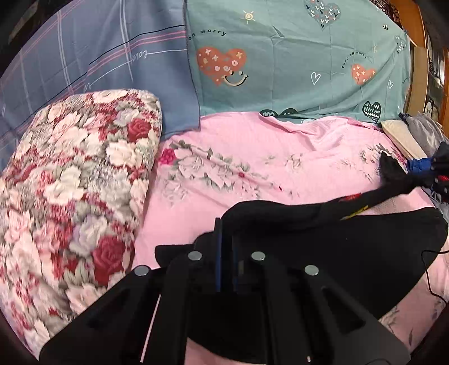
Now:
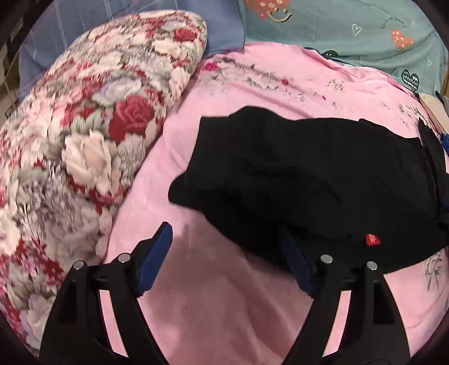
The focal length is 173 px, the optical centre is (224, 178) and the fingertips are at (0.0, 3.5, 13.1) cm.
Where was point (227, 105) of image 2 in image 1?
[186, 219]
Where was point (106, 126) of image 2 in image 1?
[93, 275]
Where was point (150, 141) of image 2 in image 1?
[127, 265]
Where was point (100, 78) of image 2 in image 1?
[68, 213]
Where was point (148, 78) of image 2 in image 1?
[111, 210]
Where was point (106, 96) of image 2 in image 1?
[81, 244]
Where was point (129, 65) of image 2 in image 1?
[90, 193]
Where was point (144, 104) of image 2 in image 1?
[114, 241]
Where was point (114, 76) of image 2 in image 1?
[79, 213]
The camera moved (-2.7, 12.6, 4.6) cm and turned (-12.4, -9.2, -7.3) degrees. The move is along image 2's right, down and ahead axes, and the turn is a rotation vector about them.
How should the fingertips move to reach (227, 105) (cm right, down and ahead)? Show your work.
Match in image 1: (186, 219)
Lens distortion: too large to triangulate
Depth by eye: about 27.8 cm
Right of the camera: about 0.5 cm
Down from the camera: about -12.6 cm
Offset = (right, down, depth) - fingertips = (0.5, -12.6, 27.8) - (0.0, 3.5, 13.1) = (0.5, -16.1, 14.7) cm
Would closing now pinch that exact spot? no
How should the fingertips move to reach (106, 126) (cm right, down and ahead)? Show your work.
Match in image 1: (93, 275)
Lens distortion: too large to triangulate
Depth by eye: about 15.1 cm
Right of the camera: about -12.8 cm
Down from the camera: about -5.7 cm
Offset = (right, down, depth) - fingertips = (-12.8, -5.7, 15.1) - (0.0, 3.5, 13.1) = (-12.8, -9.2, 2.0) cm
Would closing now pinch that exact spot? no
